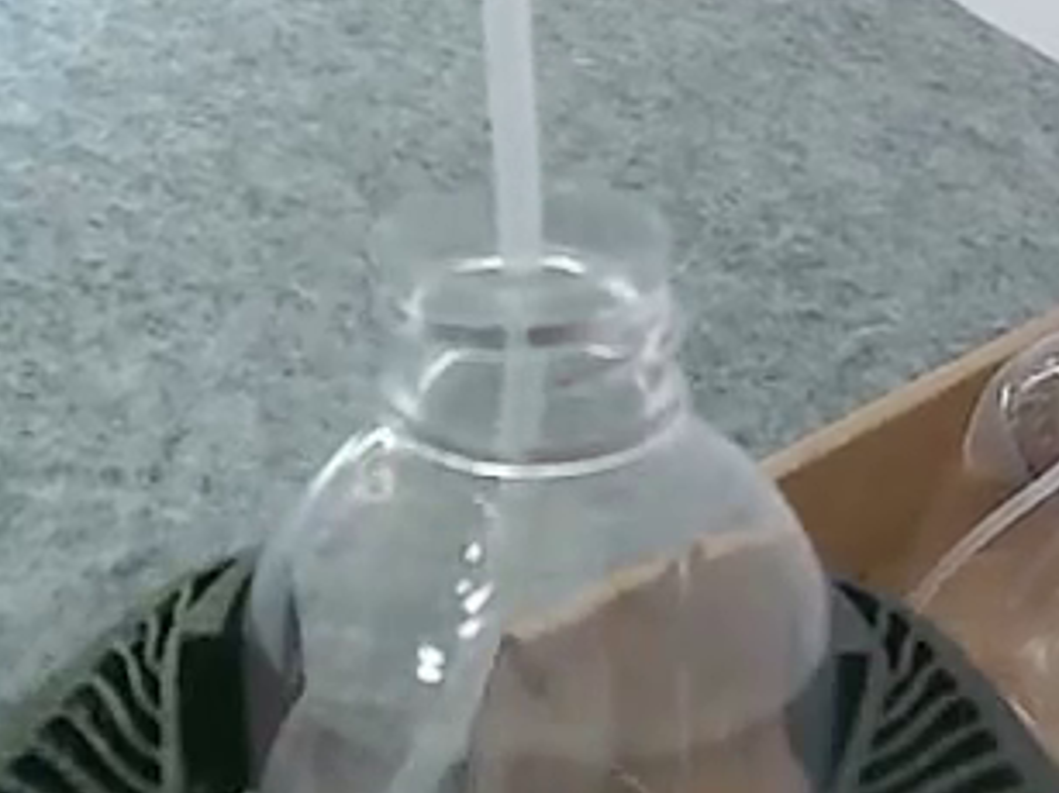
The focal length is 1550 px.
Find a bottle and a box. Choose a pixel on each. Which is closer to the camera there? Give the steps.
Bottle: pixel (539, 705), depth ≈ 10.8 cm
Box: pixel (860, 480), depth ≈ 28.8 cm
Comparison: 10.8 < 28.8
Closer: bottle
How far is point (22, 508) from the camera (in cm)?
28.8
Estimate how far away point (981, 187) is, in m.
0.436
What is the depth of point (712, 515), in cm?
11.2
